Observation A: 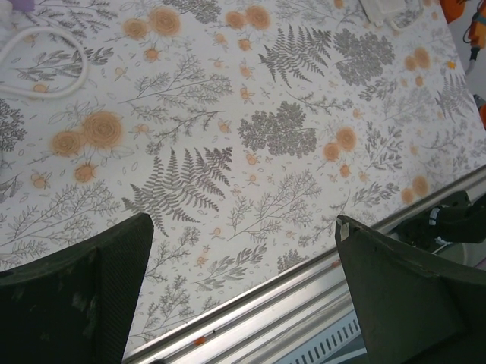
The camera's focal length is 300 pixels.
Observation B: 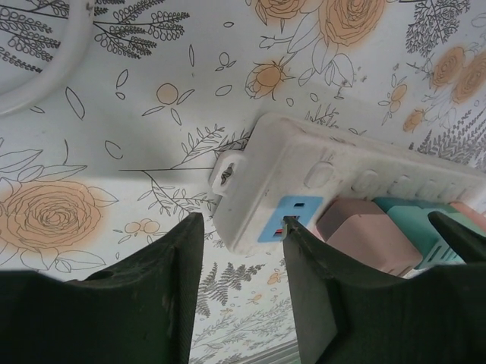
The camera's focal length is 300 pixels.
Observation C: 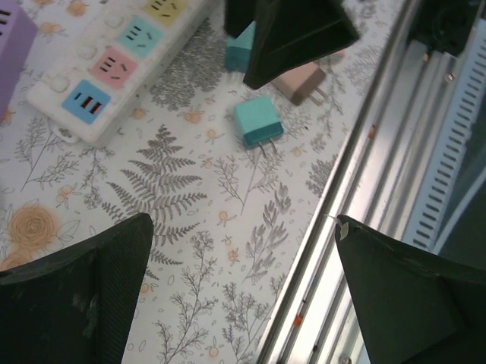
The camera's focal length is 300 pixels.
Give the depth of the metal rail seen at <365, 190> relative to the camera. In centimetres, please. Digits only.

33

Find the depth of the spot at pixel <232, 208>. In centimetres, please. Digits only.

31

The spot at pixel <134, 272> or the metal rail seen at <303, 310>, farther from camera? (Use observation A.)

metal rail seen at <303, 310>

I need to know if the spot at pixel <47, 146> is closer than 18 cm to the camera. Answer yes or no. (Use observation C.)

no

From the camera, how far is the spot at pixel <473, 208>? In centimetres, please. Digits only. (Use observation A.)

47

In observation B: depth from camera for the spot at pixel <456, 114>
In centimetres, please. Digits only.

24

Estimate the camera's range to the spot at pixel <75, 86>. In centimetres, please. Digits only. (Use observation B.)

11

